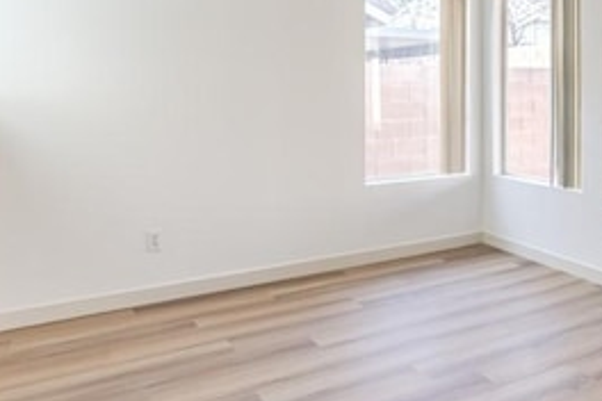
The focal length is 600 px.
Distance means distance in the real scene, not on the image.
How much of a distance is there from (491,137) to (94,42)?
2897mm

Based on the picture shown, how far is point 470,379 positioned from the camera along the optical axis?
2.73 metres

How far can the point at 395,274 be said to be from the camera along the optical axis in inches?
167

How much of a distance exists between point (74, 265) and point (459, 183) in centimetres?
270

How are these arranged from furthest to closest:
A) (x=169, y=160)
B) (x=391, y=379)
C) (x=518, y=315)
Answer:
(x=169, y=160), (x=518, y=315), (x=391, y=379)

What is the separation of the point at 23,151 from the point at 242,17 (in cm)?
143

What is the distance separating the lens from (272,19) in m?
4.00

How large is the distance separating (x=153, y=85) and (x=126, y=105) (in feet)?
0.63

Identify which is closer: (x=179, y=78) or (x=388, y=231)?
(x=179, y=78)

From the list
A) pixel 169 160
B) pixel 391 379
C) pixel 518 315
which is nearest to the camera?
pixel 391 379

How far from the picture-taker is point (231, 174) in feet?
13.4

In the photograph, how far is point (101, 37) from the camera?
3.70 m

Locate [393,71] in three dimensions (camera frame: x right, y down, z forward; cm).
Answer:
(72, -99, 447)

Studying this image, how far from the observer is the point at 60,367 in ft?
10.8

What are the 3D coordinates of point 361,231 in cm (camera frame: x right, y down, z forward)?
(48, 21, 450)

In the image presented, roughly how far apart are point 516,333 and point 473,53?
2404 mm

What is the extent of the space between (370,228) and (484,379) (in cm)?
192

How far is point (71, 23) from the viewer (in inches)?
143

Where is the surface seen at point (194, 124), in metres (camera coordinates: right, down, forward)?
(-0.62, -0.51, 3.96)

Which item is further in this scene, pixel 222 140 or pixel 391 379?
pixel 222 140

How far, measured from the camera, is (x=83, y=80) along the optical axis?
3.71 metres

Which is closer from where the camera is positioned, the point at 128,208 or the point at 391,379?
the point at 391,379

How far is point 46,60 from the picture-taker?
363 cm
